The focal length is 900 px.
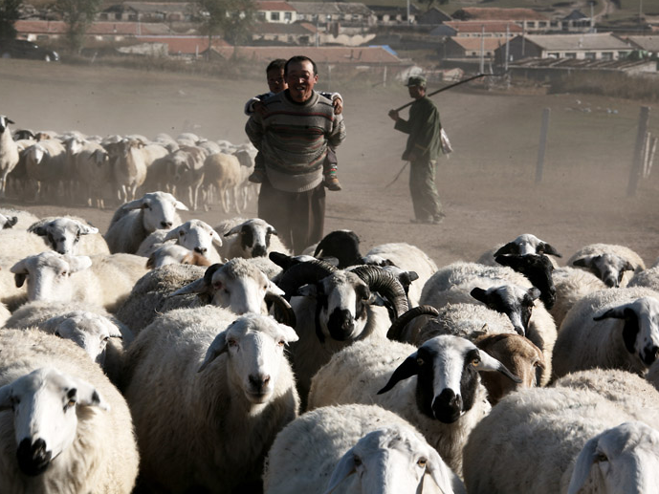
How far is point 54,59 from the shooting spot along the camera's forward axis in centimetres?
5272

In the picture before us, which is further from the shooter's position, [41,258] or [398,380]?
[41,258]

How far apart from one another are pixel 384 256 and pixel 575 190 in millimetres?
12087

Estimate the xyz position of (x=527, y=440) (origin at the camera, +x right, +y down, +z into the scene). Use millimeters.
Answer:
(910, 893, 4150)

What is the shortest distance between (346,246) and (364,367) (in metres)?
2.52

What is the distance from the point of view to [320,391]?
551 centimetres

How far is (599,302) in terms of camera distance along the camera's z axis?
7.04 meters

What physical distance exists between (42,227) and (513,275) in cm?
474

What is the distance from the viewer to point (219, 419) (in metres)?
5.09

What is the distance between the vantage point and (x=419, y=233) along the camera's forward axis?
14046 millimetres

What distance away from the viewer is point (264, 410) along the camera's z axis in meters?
5.08

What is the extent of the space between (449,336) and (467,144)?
25.3 m

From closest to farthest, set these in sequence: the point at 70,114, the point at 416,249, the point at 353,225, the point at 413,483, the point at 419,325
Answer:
1. the point at 413,483
2. the point at 419,325
3. the point at 416,249
4. the point at 353,225
5. the point at 70,114

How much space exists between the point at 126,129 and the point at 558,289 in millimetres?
29356

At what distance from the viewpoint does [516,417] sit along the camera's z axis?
4.37m

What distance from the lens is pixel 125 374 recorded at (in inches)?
228

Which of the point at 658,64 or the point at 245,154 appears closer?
the point at 245,154

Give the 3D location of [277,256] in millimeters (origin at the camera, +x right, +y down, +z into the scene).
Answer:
(-409, 76, 7112)

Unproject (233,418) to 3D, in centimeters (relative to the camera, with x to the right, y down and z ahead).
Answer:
(-54, 97, 508)

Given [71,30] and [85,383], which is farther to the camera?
[71,30]

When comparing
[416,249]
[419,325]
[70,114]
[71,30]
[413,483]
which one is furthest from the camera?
[71,30]

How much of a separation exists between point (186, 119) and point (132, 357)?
105 feet

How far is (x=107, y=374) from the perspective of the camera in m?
5.74
